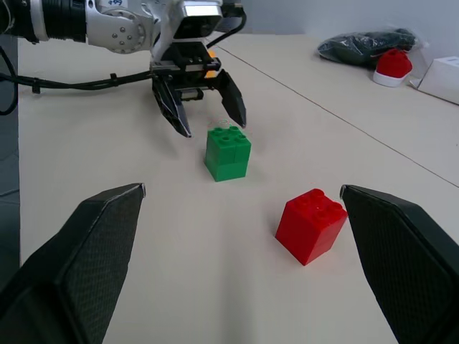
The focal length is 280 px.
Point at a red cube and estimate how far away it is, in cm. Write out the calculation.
Pixel: (310, 224)
Edges: (285, 248), (333, 200)
Size in pixels = √((333 − 285)² + (248 − 200)²) = 68 px
True size ≈ 4.7 cm
Distance from the camera = focal length × true size ÷ size in pixels = 280 × 4.7 ÷ 68 = 19.4 cm
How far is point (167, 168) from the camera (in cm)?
26.0
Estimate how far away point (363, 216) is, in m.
0.087
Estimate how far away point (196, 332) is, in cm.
14.8
